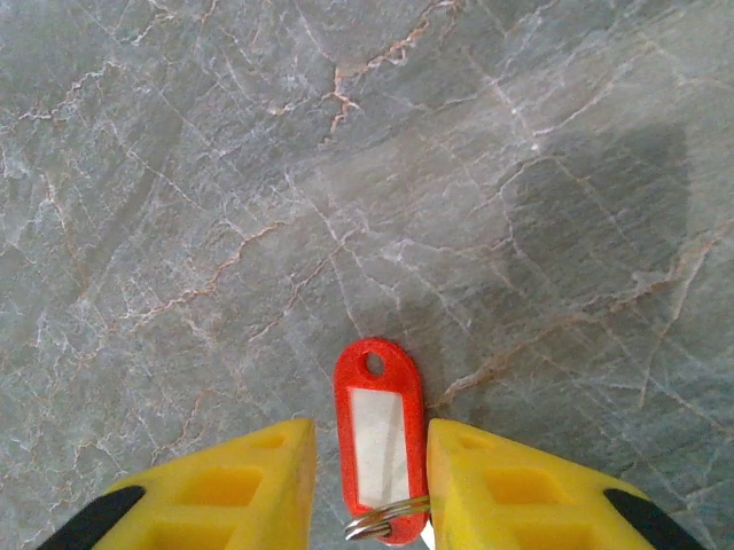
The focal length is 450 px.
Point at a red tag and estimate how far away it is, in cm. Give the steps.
Pixel: (381, 426)
Edges: (374, 339), (386, 503)
Size in pixels = √((386 − 374)² + (503 − 339)²) = 164 px
True size ≈ 3.8 cm
Distance from the camera = focal length × true size ÷ size in pixels = 450 × 3.8 ÷ 164 = 10.4 cm
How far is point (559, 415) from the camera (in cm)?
8.8
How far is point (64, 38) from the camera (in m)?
0.129
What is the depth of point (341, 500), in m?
0.114
